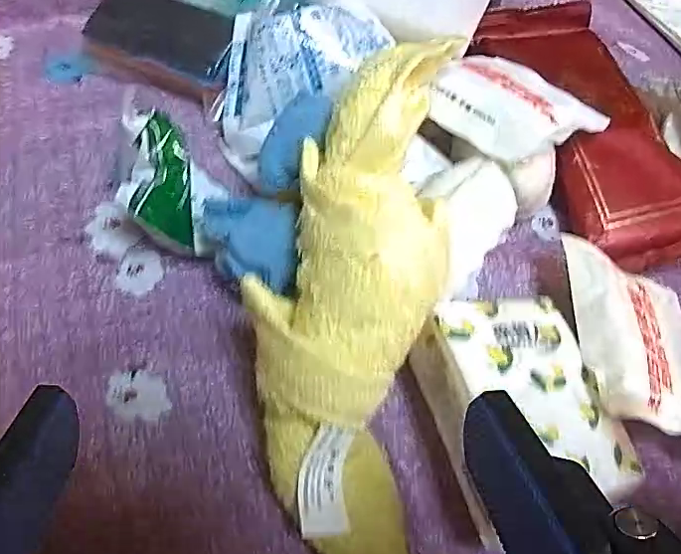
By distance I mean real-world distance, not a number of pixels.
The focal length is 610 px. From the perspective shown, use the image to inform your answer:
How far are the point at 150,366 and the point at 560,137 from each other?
6.68 inches

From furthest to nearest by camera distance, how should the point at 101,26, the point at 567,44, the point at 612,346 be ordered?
the point at 567,44, the point at 101,26, the point at 612,346

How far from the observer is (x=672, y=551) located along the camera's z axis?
0.228 ft

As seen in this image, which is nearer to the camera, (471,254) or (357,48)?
(471,254)

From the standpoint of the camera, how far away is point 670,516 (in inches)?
6.90

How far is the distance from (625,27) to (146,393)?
395 mm

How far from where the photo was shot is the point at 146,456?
167mm

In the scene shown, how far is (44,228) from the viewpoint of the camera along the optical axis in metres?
0.21

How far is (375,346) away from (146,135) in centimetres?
10.6

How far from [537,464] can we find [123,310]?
0.482 feet

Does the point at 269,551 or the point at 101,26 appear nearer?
the point at 269,551

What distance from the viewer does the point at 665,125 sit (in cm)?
29.2

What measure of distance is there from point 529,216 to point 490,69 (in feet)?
0.21

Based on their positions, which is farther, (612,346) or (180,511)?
(612,346)

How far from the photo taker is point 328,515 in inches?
6.02

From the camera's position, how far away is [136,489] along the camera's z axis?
16.1 cm

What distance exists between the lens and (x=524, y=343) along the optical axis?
6.99 inches

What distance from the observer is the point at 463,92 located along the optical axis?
0.715 ft

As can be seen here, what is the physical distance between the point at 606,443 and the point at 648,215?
0.12 metres

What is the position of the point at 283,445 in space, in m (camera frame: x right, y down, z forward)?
(-0.015, 0.045, 0.159)

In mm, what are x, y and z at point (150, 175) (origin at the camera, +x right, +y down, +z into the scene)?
(-63, -34, 196)

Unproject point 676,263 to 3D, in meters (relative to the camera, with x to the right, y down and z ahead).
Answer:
(0.152, -0.005, 0.247)

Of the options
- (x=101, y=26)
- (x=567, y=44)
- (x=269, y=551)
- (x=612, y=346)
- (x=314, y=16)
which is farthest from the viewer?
(x=567, y=44)
